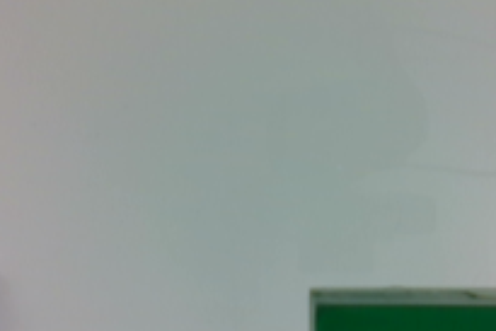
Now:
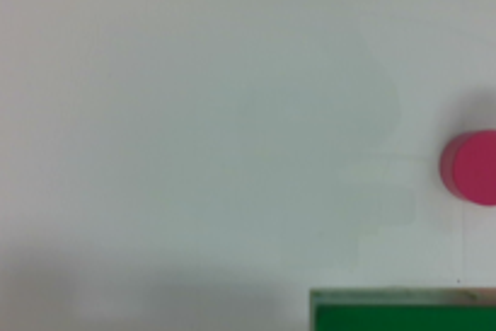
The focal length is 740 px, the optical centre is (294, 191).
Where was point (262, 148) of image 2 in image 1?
[344, 282]
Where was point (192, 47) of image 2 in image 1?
[276, 186]
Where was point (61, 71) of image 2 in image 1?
[152, 210]
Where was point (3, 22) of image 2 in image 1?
[97, 166]
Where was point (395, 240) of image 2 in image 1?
out of view
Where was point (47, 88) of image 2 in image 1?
[138, 227]
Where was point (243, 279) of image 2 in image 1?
out of view
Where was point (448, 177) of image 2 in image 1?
out of view
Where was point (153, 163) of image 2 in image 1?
[239, 297]
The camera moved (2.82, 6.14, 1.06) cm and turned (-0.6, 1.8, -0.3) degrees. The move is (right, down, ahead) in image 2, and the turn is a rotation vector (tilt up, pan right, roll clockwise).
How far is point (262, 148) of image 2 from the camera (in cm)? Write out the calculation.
Same point in image 1: (344, 282)
Lens distortion: small
With the camera's turn undone = (344, 282) rotated by (0.6, -1.8, 0.3) degrees = (320, 274)
Parallax in y = 274 - 148 = 126 px
Pixels from centre = 274 - 191 = 83 px
Depth = (focal length × move down - pixels from centre × move ahead) / parallax = (740 × 6.14 - 83 × 1.06) / 126 = (4543.6 - 87.98) / 126 = 4455.62 / 126 = 35.4 cm
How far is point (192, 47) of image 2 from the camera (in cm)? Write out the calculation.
Same point in image 1: (276, 186)
Lens distortion: small
With the camera's turn undone = (276, 186) rotated by (0.6, -1.8, 0.3) degrees = (253, 178)
Parallax in y = 178 - 47 = 131 px
Pixels from centre = 178 - 191 = -13 px
Depth = (focal length × move down - pixels from centre × move ahead) / parallax = (740 × 6.14 - (-13) × 1.06) / 131 = (4543.6 - (-13.78)) / 131 = 4557.38 / 131 = 34.8 cm
